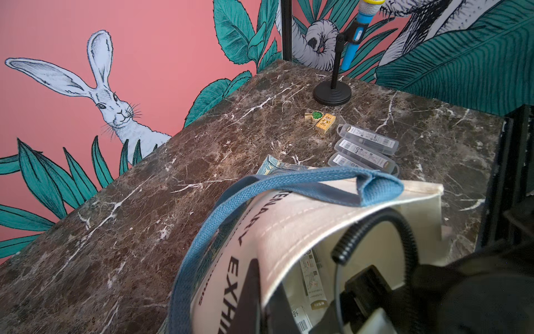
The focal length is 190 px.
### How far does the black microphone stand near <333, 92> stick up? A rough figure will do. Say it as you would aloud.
One hundred sixty-seven millimetres

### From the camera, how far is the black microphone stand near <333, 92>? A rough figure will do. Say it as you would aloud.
Six hundred one millimetres

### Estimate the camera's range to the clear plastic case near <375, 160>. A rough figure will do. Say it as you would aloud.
Four hundred thirty millimetres

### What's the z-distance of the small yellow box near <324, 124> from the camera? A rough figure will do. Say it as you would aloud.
Five hundred thirty-three millimetres

